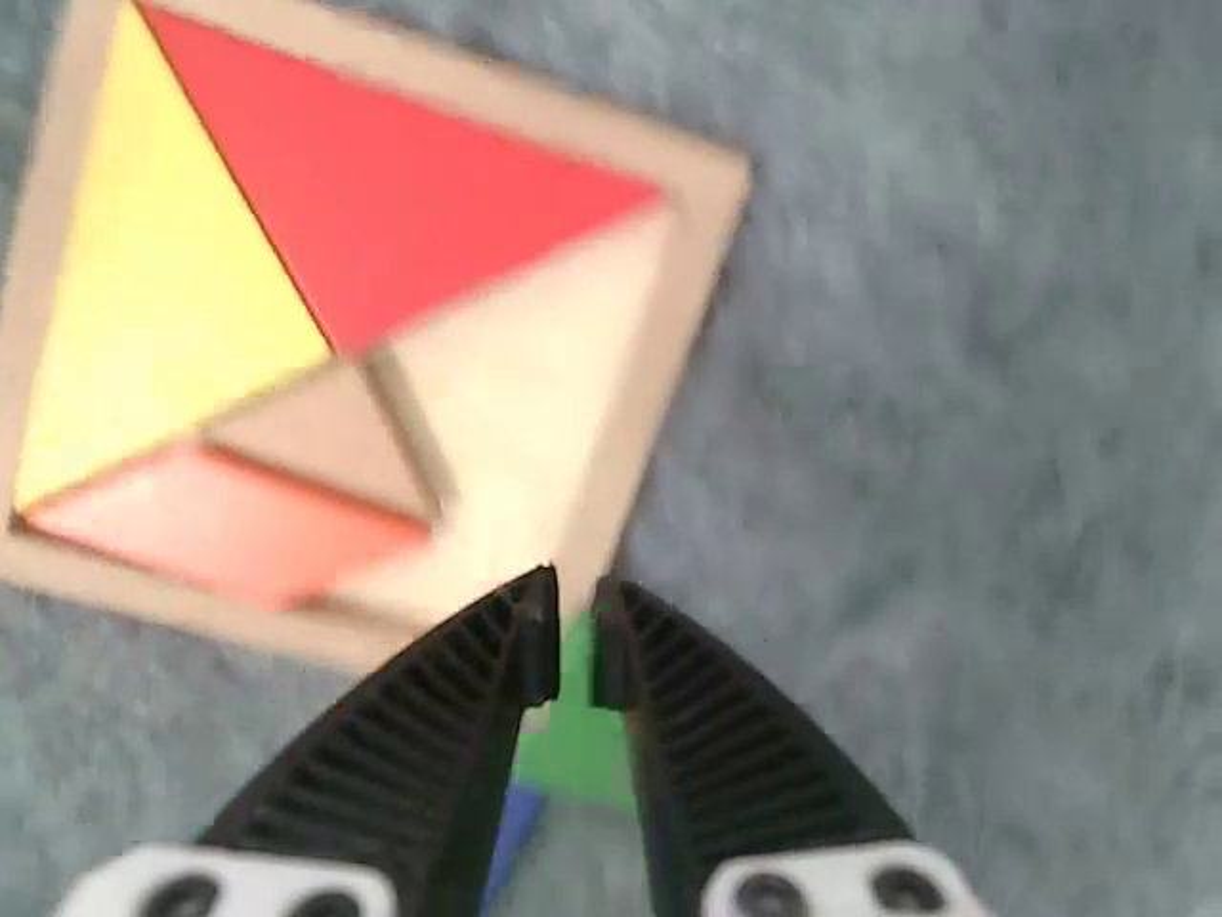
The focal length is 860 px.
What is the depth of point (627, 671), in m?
0.113
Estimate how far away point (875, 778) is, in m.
0.205
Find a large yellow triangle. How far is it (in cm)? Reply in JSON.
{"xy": [180, 319], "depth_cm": 16.5}
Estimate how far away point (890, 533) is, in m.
0.191
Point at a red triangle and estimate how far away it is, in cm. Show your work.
Pixel: (396, 205)
Edges: (320, 325), (402, 97)
Size in pixels = sqrt((402 - 320)**2 + (325 - 97)**2) = 242 px
Real size ~ 4.5 cm
Distance = focal length * real size / size in pixels = 860 * 4.5 / 242 = 16.0 cm
